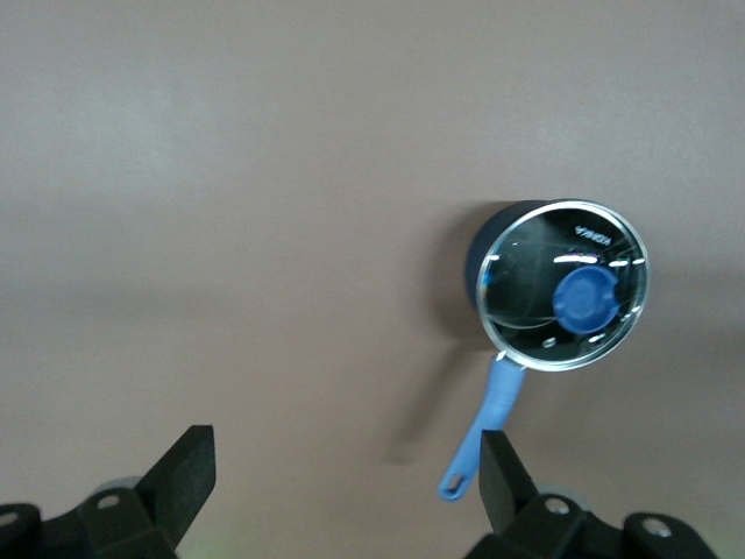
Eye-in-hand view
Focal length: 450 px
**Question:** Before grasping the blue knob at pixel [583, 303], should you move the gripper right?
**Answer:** yes

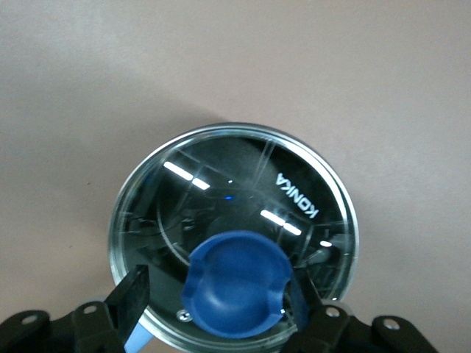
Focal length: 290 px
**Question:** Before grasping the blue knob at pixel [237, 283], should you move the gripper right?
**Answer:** yes

